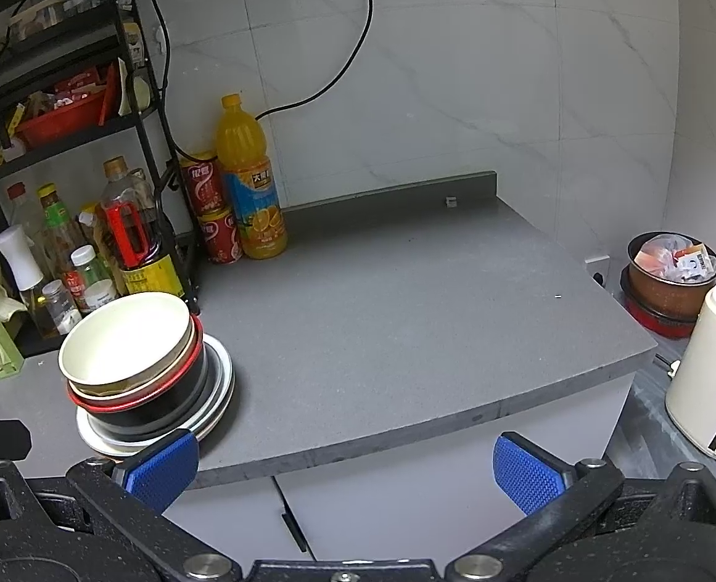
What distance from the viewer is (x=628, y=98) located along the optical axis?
82.6cm

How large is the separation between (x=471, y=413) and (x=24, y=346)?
70.5 centimetres

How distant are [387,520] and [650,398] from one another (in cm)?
52.2

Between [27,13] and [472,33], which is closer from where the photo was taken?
[27,13]

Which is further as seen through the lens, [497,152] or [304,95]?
[497,152]

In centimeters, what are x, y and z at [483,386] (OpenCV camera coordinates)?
(13.8, 10.2, 47.8)

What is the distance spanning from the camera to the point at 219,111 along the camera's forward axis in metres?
0.708

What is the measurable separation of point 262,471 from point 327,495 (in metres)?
0.105

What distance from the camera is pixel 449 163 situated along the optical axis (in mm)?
842

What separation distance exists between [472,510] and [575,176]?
72.1cm

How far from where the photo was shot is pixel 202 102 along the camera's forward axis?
0.694 meters

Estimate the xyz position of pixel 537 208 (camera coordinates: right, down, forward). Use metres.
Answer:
(0.386, -0.182, 0.927)

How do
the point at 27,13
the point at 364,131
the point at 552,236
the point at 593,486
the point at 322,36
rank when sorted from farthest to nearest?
1. the point at 552,236
2. the point at 364,131
3. the point at 322,36
4. the point at 27,13
5. the point at 593,486

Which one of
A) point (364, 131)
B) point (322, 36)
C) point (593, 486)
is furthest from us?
point (364, 131)

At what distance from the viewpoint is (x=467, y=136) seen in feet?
2.687

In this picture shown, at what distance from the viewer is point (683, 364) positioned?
2.032 feet

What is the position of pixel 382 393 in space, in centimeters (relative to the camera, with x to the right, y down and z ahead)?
(2.6, 11.1, 48.8)

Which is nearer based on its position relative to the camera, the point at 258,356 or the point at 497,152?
the point at 258,356

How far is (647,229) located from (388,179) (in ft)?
2.348

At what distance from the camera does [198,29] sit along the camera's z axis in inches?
24.79

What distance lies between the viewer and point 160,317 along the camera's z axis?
0.469 m

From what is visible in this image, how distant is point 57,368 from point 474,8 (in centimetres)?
92.6

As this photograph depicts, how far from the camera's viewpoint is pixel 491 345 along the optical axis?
525mm
